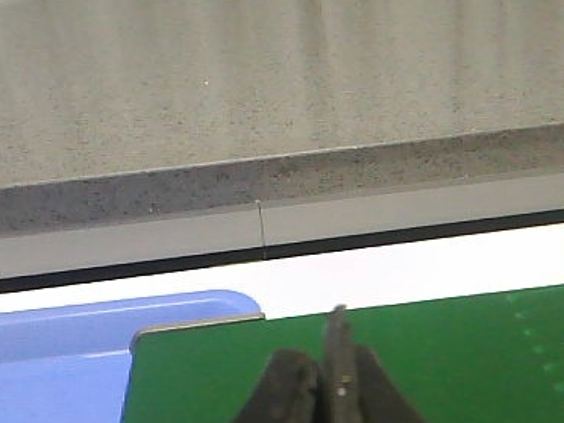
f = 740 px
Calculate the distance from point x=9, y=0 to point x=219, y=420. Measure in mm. 949 millimeters
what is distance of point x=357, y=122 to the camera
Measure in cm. 62.7 centimeters
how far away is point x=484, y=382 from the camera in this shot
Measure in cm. 37.4 centimeters
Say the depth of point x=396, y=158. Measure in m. 0.584 meters
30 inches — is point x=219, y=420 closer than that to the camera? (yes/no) yes
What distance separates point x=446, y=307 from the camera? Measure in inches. 17.0 inches
